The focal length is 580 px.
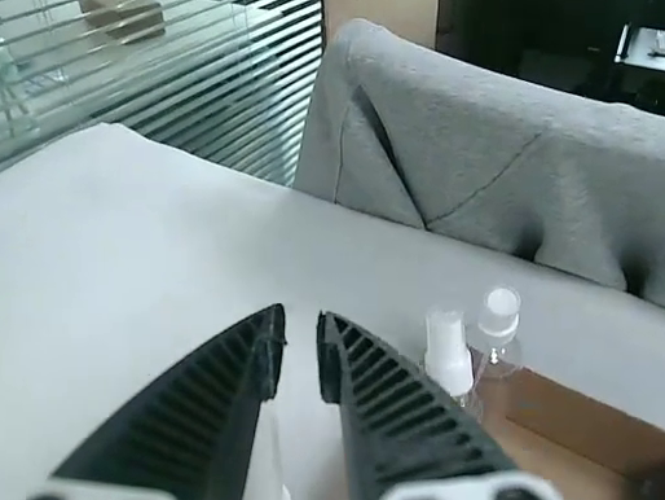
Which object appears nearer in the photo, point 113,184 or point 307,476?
point 307,476

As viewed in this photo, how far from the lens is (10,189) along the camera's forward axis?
63.8cm

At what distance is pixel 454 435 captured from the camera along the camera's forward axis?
92 mm

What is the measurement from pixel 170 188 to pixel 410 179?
271mm

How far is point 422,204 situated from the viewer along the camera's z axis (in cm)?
54.5

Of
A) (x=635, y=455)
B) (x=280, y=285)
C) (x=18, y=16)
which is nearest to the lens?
(x=635, y=455)

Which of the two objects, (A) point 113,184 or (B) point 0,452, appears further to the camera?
(A) point 113,184

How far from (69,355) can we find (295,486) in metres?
0.211

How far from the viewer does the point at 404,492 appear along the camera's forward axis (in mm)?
79

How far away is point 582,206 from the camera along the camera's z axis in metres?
0.448

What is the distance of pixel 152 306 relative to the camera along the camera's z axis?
1.636 ft

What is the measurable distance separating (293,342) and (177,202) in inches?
9.34

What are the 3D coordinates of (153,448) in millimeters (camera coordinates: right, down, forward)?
(-27, 30, 90)

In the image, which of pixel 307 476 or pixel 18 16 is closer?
pixel 307 476

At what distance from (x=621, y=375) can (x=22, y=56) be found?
78.1 centimetres

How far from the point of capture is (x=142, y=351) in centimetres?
46.1

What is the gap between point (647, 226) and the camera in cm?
43.3

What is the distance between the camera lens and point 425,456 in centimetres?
8.8

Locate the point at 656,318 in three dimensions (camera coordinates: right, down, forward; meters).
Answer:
(0.261, 0.055, 0.478)

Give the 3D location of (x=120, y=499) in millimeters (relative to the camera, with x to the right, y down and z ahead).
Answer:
(-27, 32, 75)

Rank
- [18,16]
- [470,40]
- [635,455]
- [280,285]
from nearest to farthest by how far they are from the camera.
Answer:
1. [635,455]
2. [280,285]
3. [18,16]
4. [470,40]

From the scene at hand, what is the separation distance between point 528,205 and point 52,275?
42.1cm

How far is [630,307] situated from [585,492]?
185 mm
